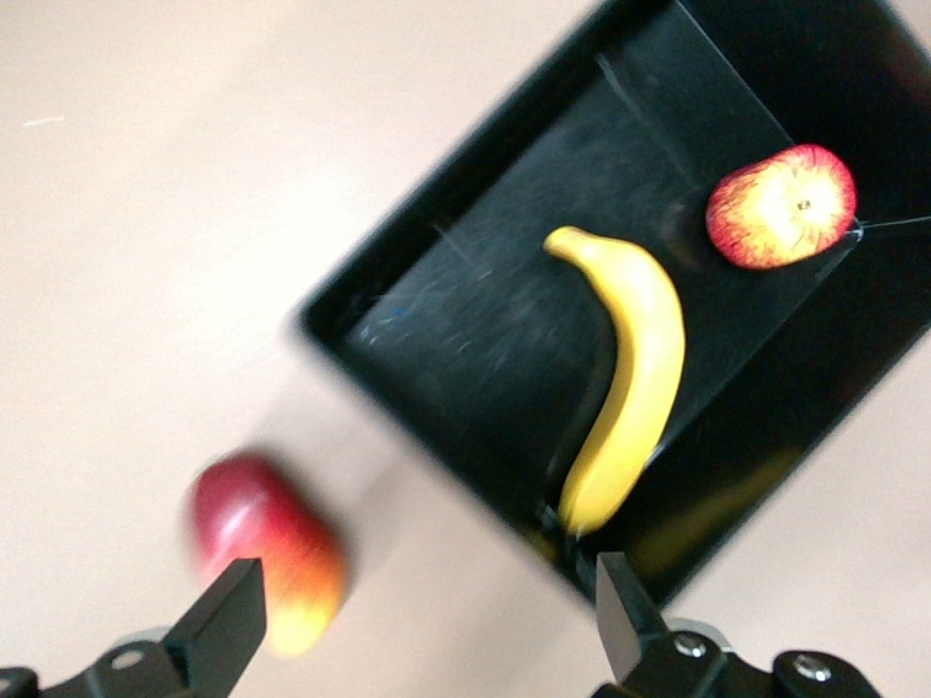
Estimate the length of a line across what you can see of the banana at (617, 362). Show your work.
True size ≈ 16.2 cm
Opposite edges: (611, 239), (625, 496)
Size in pixels = √((625 − 611)² + (496 − 239)²) = 257 px
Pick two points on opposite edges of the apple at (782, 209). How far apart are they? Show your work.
True size ≈ 6.2 cm
Opposite edges: (761, 161), (803, 257)
Size in pixels = √((803 − 761)² + (257 − 161)²) = 105 px
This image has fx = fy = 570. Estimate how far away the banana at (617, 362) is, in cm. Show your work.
Depth = focal length × true size ÷ size in pixels = 570 × 16.2 ÷ 257 = 35.9 cm
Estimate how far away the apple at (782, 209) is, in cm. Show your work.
Depth = focal length × true size ÷ size in pixels = 570 × 6.2 ÷ 105 = 33.7 cm
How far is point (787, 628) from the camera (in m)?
0.418
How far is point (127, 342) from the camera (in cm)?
33.8
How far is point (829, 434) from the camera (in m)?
0.298
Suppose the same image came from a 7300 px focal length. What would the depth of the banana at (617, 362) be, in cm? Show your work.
Depth = focal length × true size ÷ size in pixels = 7300 × 16.2 ÷ 257 = 460.2 cm
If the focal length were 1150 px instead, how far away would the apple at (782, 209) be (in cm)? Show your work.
Depth = focal length × true size ÷ size in pixels = 1150 × 6.2 ÷ 105 = 67.9 cm
